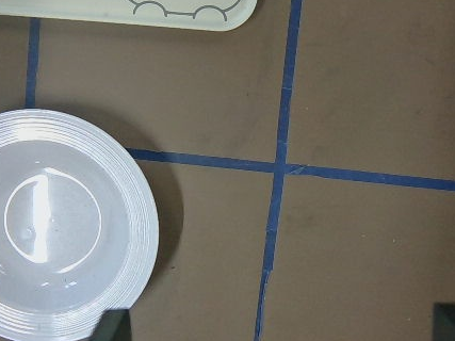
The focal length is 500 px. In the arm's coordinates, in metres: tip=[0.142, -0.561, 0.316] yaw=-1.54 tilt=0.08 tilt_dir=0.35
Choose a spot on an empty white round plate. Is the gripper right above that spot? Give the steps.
Empty white round plate: pixel (38, 223)
Spot straight below the gripper: (263, 185)
Offset right in the picture ~ -0.221 m
Offset up in the picture ~ -0.031 m
Picture right, in the arm's axes = (cos(yaw), sin(yaw)) = (cos(-1.54), sin(-1.54)) = (0.031, -1.000)
Picture up, in the arm's axes = (-sin(yaw), cos(yaw)) = (1.000, 0.031)
Move = offset right * picture right + offset up * picture up = -0.221 * (0.031, -1.000) + (-0.031) * (1.000, 0.031) = (-0.038, 0.220) m
New position = tip + move = (0.142, -0.561) + (-0.038, 0.220) = (0.104, -0.341) m
Distance to move = sqrt((-0.038)**2 + 0.220**2) = 0.223 m
Lined up (within 0.02 m)? 0.223 >= 0.02, so no
